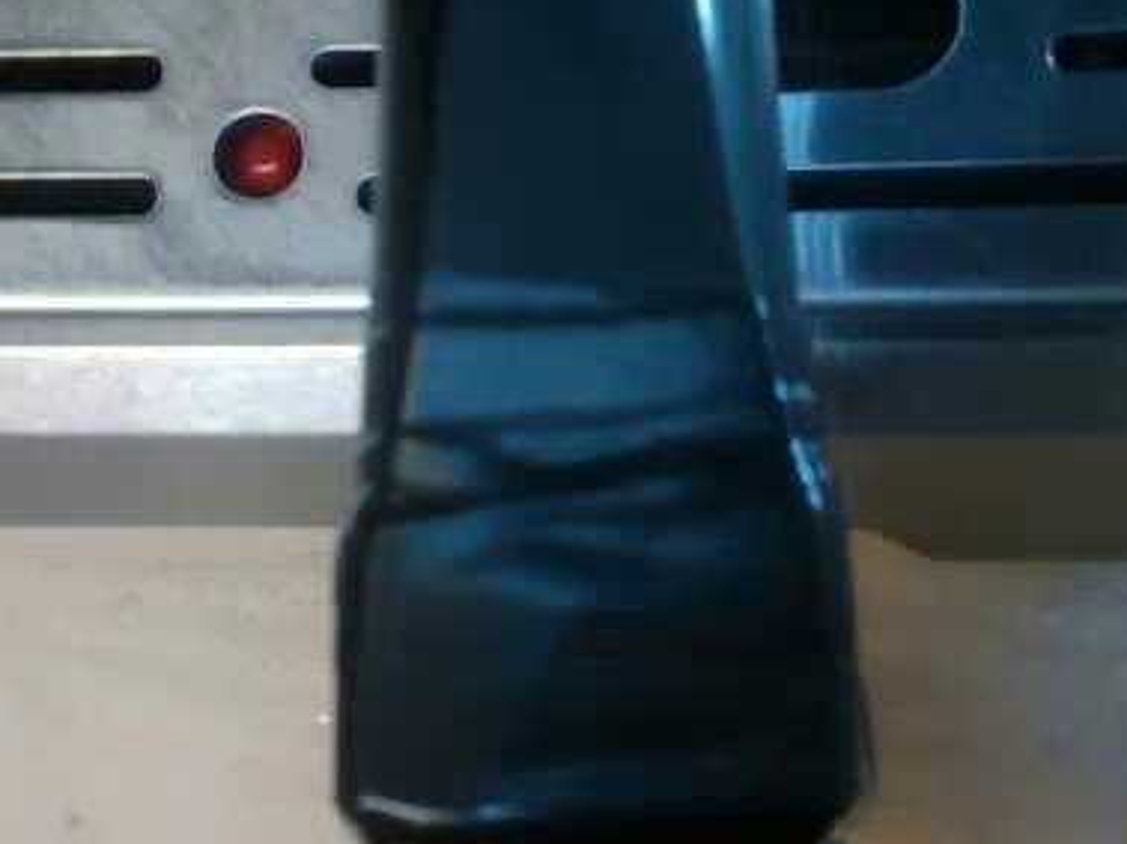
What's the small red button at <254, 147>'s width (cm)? 1.0 centimeters
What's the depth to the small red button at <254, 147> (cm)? 22.0 centimeters
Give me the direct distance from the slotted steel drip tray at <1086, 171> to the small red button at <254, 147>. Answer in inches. 3.9 inches
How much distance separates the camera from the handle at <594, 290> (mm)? 96 millimeters
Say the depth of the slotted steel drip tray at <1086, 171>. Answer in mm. 212 millimeters
